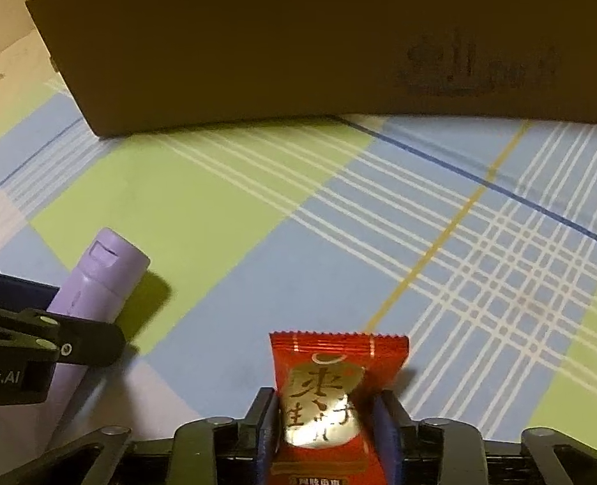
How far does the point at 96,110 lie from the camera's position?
11.68 inches

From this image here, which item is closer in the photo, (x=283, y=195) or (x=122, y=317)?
(x=122, y=317)

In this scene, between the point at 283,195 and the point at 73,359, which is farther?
the point at 283,195

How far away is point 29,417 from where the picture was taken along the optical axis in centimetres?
18.8

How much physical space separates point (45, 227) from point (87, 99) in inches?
3.51

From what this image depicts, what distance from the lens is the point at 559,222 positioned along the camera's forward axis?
209 millimetres

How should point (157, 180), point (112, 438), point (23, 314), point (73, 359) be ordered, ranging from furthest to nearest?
point (157, 180), point (73, 359), point (23, 314), point (112, 438)

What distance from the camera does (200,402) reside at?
0.603 feet

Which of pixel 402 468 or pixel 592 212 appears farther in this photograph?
pixel 592 212

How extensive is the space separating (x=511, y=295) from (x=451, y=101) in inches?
4.89

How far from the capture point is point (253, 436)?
3.93 inches

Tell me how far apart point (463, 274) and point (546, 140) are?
11.0 centimetres

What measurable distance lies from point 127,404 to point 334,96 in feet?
0.650

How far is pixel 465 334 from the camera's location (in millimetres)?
184

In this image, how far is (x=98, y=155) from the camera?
30.7 centimetres

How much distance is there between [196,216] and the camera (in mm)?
252

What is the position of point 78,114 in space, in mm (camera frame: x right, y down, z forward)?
(-180, -107, 353)

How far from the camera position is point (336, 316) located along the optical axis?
0.653 ft

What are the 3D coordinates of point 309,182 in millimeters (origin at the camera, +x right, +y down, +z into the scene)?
(6, -32, 254)

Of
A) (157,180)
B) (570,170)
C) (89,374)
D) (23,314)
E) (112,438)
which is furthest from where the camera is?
(157,180)

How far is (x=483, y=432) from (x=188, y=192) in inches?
7.74

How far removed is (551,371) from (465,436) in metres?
0.105

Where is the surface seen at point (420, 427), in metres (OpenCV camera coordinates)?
(0.027, 0.040, 0.096)
